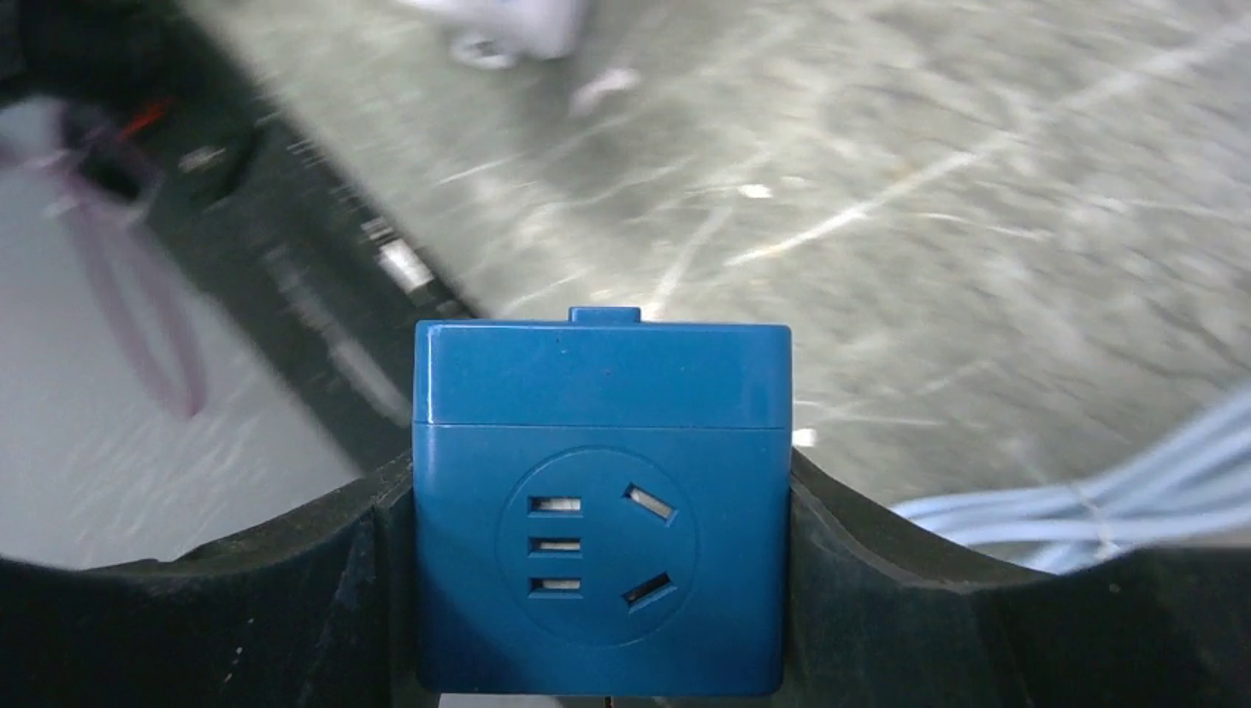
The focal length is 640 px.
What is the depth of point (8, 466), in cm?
49.1
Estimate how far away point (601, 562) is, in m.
0.098
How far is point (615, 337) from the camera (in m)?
0.098
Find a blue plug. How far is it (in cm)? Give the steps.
Location: (598, 444)
Edge pixels: (415, 502), (788, 502)
Span in pixels = 788 - 415 = 373 px
Physical span: about 5.8 cm
Distance from the camera = focal length * physical span / span in pixels = 640 * 5.8 / 373 = 10.0 cm
